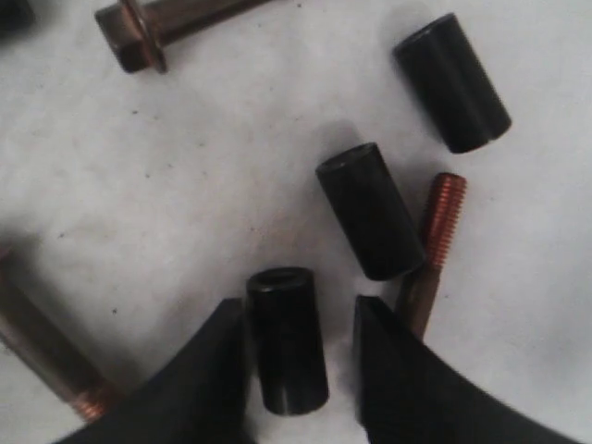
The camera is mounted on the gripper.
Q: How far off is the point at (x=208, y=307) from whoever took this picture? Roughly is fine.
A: 5 in
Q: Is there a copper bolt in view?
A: yep
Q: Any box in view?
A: nope
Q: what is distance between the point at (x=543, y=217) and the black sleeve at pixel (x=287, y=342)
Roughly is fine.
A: 4 in
